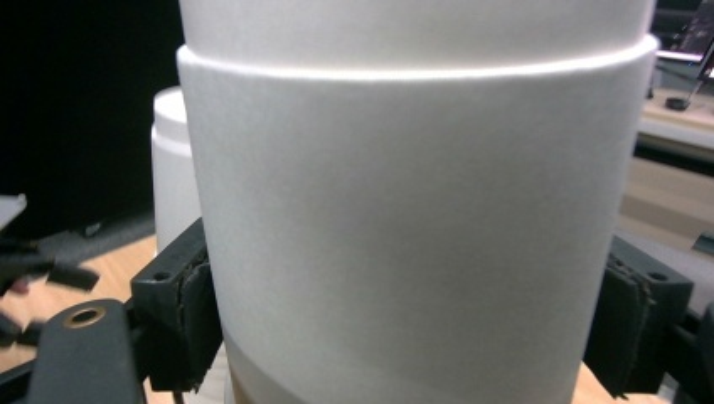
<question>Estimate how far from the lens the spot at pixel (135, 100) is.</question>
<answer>Approximately 51.6 in</answer>
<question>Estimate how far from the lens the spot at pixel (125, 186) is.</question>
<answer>Approximately 54.7 in</answer>
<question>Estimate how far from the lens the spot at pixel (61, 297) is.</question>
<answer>Approximately 19.1 in</answer>
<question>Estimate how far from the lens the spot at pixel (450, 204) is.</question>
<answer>Approximately 1.7 in</answer>
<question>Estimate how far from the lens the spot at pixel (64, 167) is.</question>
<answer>Approximately 48.0 in</answer>
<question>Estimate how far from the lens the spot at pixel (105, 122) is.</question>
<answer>Approximately 49.7 in</answer>
